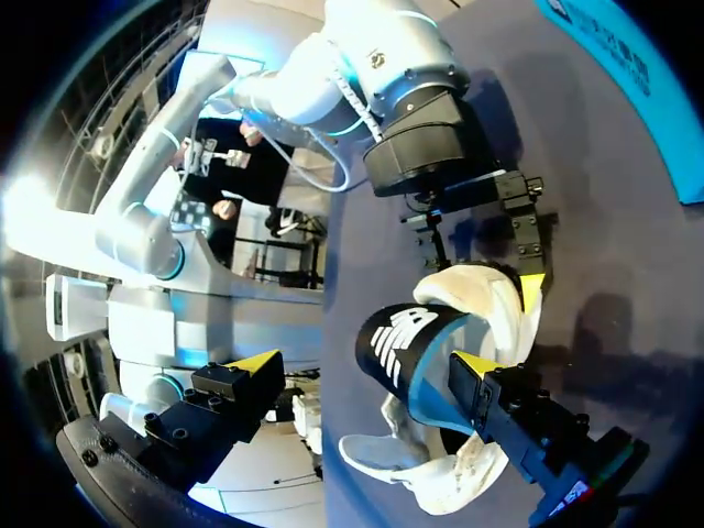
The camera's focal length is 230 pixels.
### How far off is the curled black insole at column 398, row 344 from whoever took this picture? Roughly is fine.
12 cm.

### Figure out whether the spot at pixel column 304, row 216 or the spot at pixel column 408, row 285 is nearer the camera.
The spot at pixel column 408, row 285.

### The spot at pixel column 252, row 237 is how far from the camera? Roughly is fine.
259 cm.

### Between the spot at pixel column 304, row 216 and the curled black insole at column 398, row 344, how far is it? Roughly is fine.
226 cm.

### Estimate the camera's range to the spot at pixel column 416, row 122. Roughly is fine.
14 cm.

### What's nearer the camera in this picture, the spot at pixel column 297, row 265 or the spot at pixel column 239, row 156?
The spot at pixel column 239, row 156.

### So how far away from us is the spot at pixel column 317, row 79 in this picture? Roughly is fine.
17 cm.

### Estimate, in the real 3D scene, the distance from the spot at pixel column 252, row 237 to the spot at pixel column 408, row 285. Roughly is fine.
274 cm.

